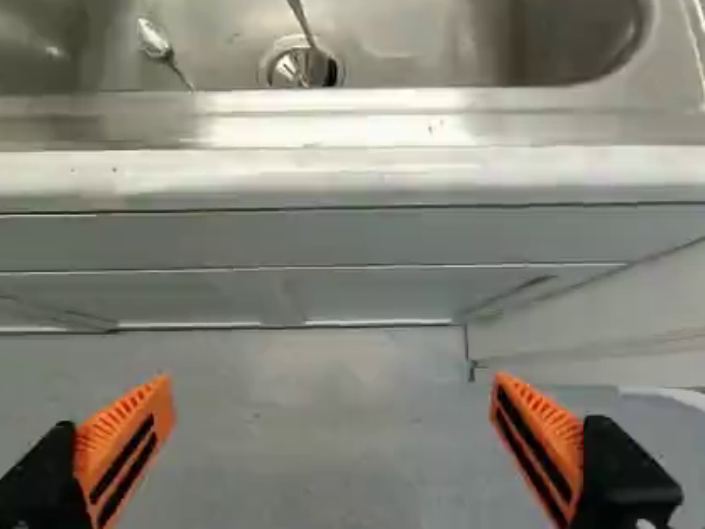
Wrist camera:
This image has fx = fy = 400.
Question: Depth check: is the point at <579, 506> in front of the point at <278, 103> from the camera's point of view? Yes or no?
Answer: yes

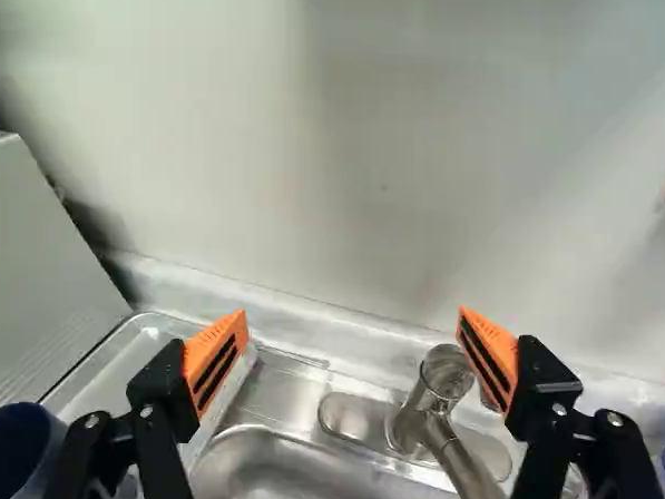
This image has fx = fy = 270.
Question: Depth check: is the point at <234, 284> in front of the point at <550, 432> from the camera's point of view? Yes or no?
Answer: no

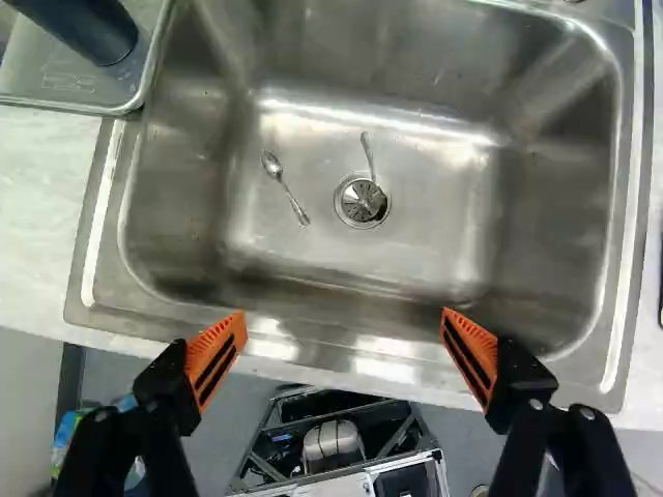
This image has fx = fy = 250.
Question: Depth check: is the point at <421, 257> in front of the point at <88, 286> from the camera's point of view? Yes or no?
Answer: no

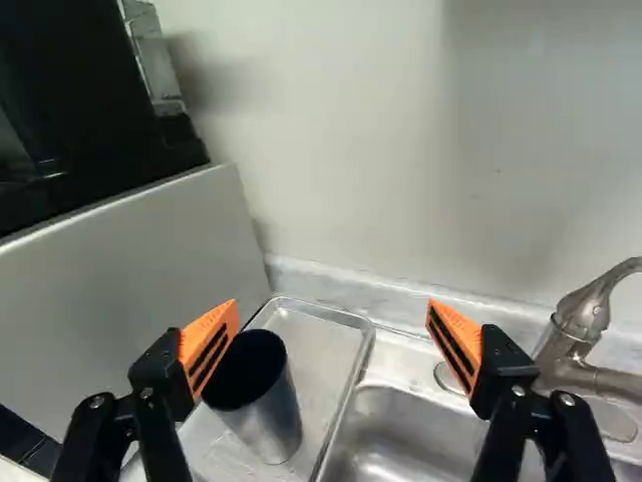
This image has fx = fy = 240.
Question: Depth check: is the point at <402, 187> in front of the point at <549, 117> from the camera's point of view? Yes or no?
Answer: no

